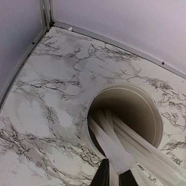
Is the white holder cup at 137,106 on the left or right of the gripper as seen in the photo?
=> Right
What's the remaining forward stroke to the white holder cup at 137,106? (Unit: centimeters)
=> 11.7 centimeters
